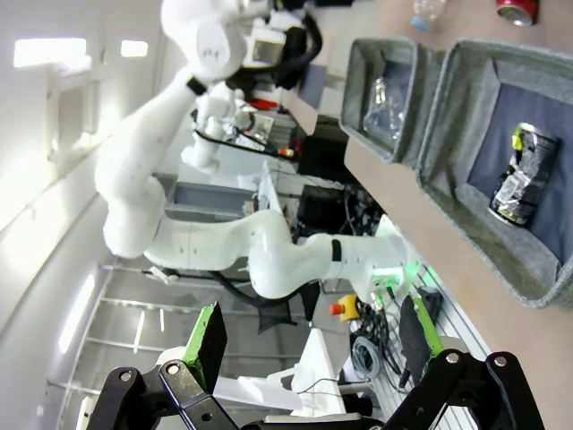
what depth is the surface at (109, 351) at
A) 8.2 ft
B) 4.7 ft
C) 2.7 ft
A)
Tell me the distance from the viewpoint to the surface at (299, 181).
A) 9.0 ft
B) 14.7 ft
A)
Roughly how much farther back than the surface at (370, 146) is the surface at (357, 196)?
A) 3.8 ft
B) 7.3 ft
B)
